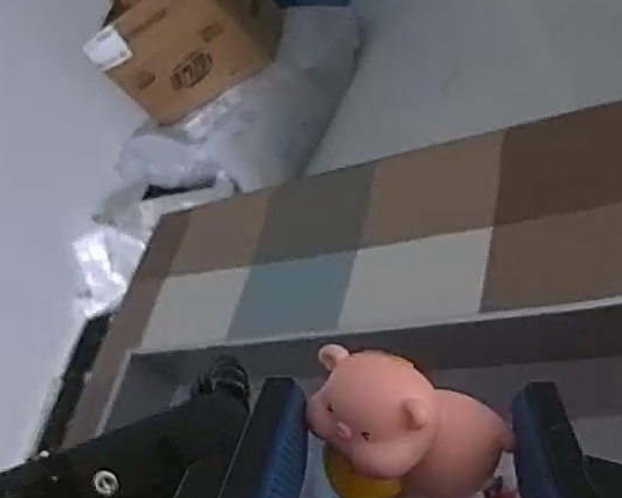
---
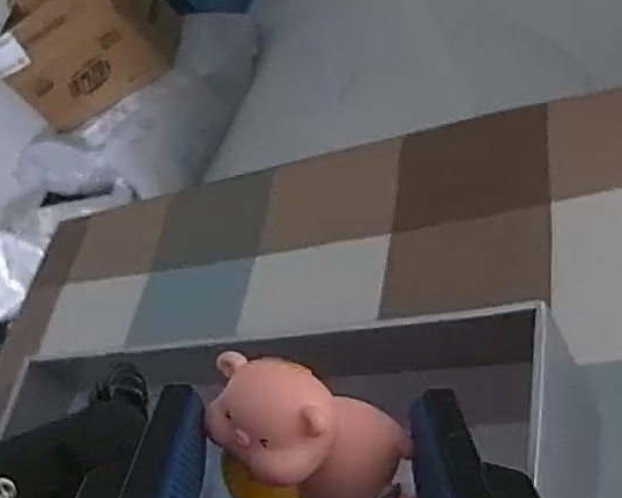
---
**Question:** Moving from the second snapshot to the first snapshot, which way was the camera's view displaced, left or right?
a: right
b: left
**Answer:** b

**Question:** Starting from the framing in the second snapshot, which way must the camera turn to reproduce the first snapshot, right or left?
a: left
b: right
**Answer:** a

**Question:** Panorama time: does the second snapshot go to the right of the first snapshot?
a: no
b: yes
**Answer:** b

